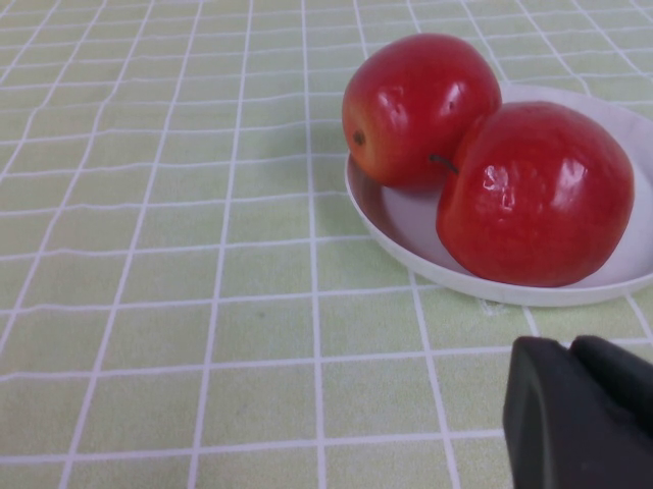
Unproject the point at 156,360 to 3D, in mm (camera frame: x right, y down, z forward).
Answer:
(-73, 47, 273)

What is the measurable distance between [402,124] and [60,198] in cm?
20.9

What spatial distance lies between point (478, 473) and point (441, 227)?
10.9cm

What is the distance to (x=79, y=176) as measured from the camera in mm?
384

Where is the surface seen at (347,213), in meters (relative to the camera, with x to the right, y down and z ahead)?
(0.014, -0.022, 0.341)

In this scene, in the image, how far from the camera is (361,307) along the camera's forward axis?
289mm

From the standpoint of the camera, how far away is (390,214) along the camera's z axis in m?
0.333

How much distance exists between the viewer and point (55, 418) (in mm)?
254

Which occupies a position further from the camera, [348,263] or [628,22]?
[628,22]

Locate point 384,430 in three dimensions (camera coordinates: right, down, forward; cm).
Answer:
(2.4, 6.9, 24.0)

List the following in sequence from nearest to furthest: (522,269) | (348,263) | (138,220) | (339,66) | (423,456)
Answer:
(423,456)
(522,269)
(348,263)
(138,220)
(339,66)

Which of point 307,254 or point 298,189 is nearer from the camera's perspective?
point 307,254

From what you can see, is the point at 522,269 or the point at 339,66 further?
the point at 339,66

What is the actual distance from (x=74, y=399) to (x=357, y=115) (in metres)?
0.188

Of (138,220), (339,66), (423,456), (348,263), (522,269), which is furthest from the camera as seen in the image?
(339,66)

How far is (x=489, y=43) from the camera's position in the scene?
0.492m

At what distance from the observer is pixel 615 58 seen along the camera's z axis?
1.511 feet

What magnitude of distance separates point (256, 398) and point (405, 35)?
0.365 meters

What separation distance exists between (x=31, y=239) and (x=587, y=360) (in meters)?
0.316

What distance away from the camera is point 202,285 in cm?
30.6

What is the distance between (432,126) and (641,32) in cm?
30.7

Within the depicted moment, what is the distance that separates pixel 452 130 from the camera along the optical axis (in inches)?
11.53

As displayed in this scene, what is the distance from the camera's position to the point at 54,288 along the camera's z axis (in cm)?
31.1
